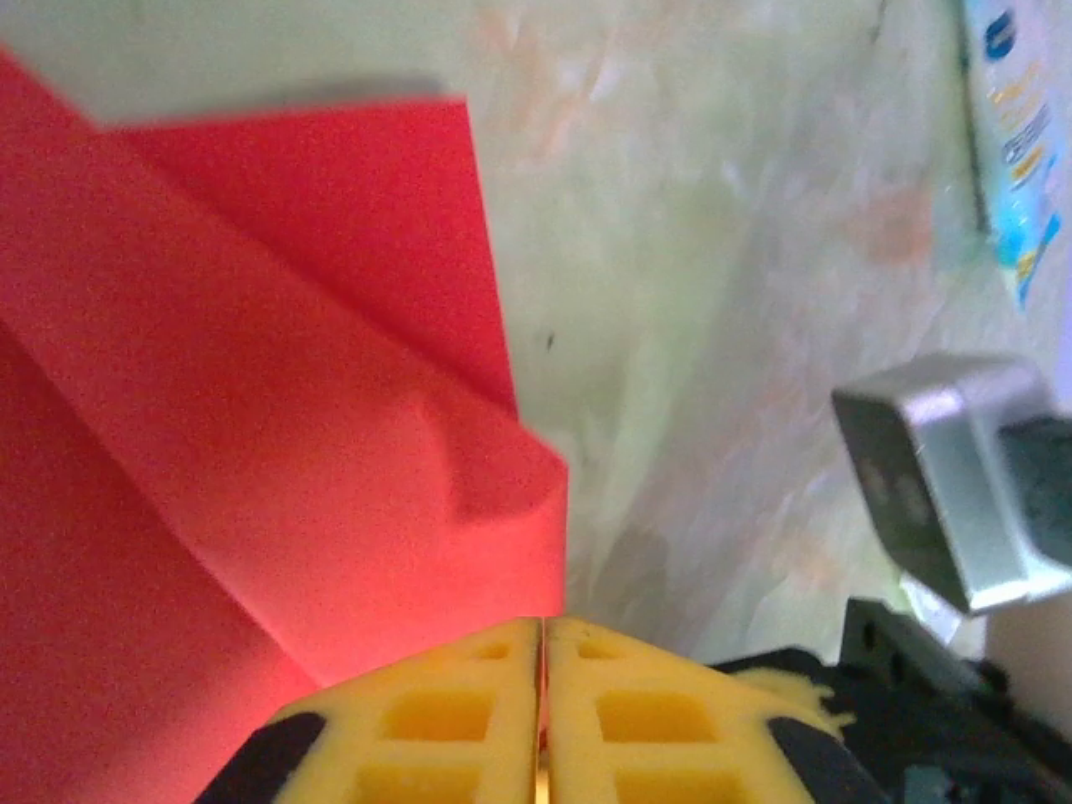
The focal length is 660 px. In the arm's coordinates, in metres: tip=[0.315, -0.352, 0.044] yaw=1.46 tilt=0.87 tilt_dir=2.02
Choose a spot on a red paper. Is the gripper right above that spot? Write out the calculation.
Red paper: at (365, 515)
Going straight down, the gripper lands at: (460, 572)
Error right in the image ≈ -0.015 m
Error up in the image ≈ 0.011 m
Image right, in the arm's axes = (cos(yaw), sin(yaw)) = (cos(1.46), sin(1.46)) = (0.111, 0.994)
Image up, in the arm's axes = (-sin(yaw), cos(yaw)) = (-0.994, 0.111)
Move = error right × image right + error up × image up = -0.015 × (0.111, 0.994) + 0.011 × (-0.994, 0.111) = (-0.013, -0.014) m
Goal = tip + move = (0.315, -0.352) + (-0.013, -0.014) = (0.302, -0.366) m
Distance to move = √((-0.013)² + (-0.014)²) = 0.019 m
Lined up (within 0.02 m)? 0.019 < 0.02, so yes
